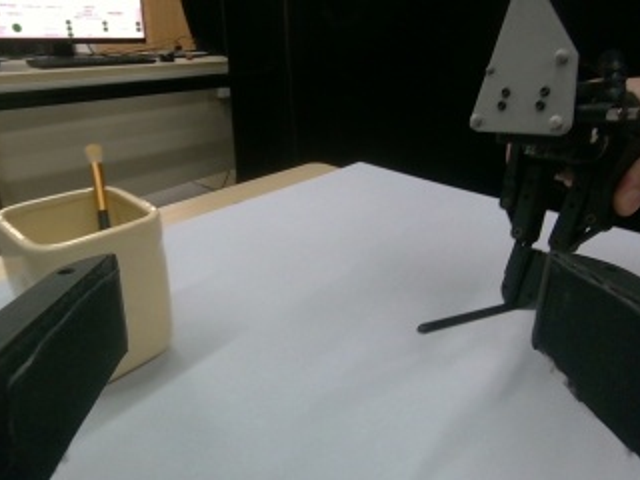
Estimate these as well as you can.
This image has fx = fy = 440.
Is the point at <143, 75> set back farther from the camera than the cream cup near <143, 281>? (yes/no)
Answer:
Yes
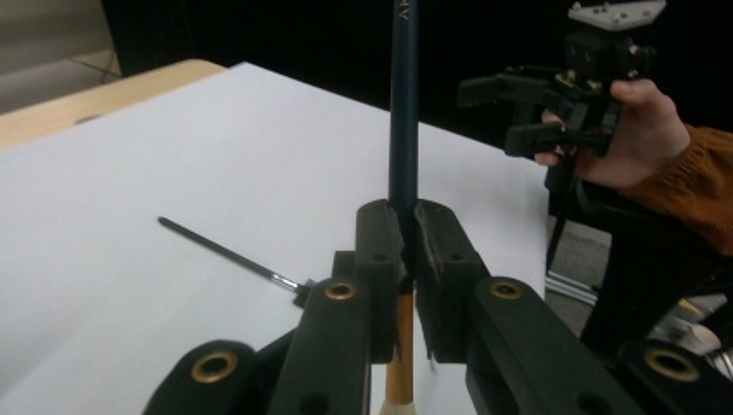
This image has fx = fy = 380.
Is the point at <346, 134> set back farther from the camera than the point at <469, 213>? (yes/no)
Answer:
Yes
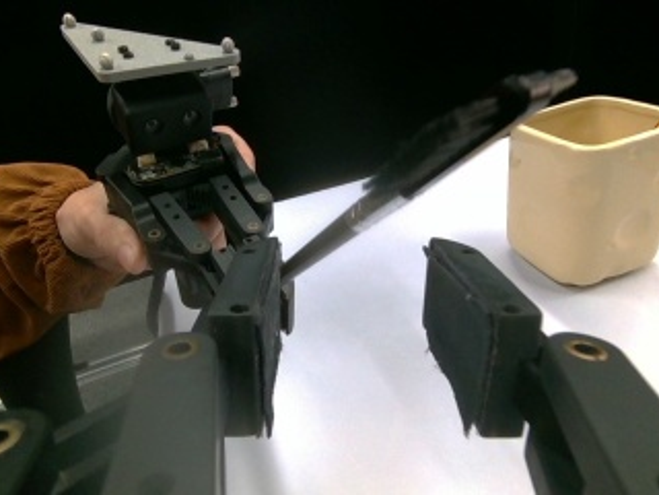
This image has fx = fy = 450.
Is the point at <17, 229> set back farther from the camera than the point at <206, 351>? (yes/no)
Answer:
Yes
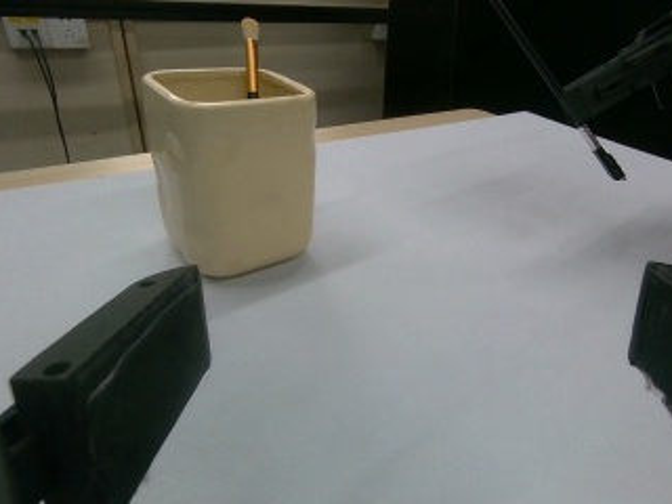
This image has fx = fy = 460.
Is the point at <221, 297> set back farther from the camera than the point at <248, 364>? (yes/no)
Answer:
Yes
